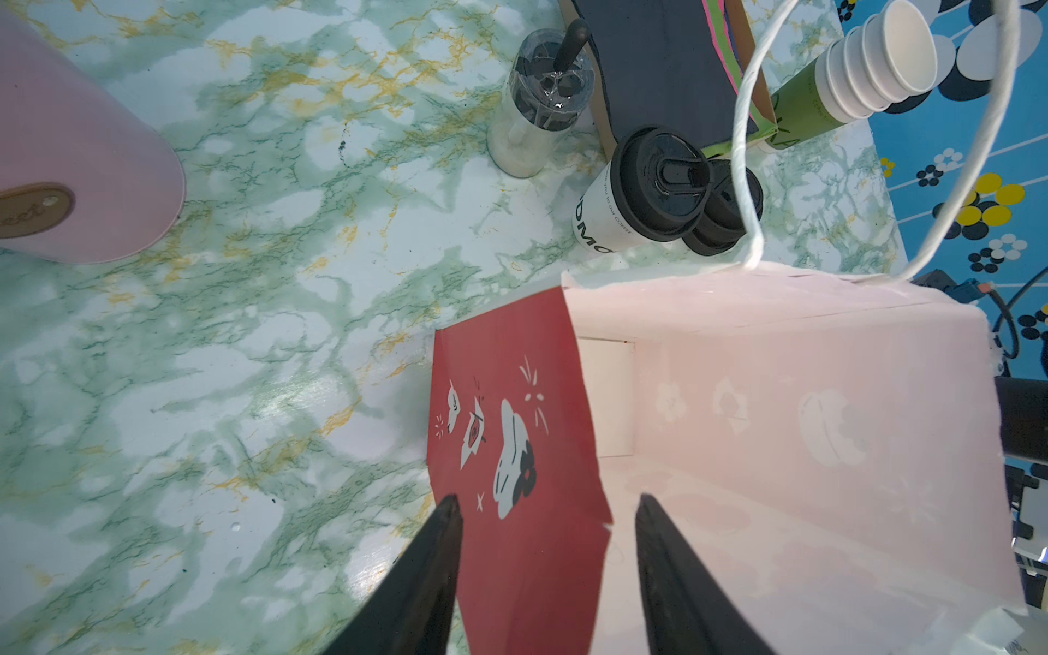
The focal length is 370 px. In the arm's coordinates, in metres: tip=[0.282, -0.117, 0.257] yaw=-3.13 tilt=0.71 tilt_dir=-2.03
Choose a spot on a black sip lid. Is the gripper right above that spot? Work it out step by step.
Black sip lid: pixel (660, 169)
Going straight down, the gripper lands at: (539, 511)
Gap right in the picture ~ 0.143 m
Gap up in the picture ~ 0.172 m
Picture right, in the arm's axes = (cos(yaw), sin(yaw)) = (cos(-3.13), sin(-3.13)) = (-1.000, -0.012)
Picture up, in the arm's axes = (-sin(yaw), cos(yaw)) = (0.012, -1.000)
Move = gap right * picture right + gap up * picture up = 0.143 * (-1.000, -0.012) + 0.172 * (0.012, -1.000) = (-0.141, -0.174) m
New position = tip + move = (0.282, -0.117) + (-0.141, -0.174) = (0.141, -0.291) m
Length of the move = sqrt((-0.141)**2 + (-0.174)**2) = 0.224 m
Lined up (within 0.02 m)? 0.224 >= 0.02, so no
